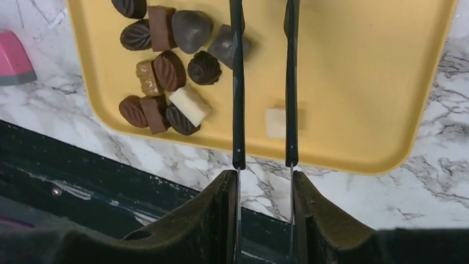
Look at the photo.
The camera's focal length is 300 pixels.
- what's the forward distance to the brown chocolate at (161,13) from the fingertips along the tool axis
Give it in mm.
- Around 145mm.
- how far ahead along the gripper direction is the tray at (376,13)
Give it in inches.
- Around 5.1in.
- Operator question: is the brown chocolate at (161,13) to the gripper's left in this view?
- Yep.
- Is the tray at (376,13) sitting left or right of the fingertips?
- Right.
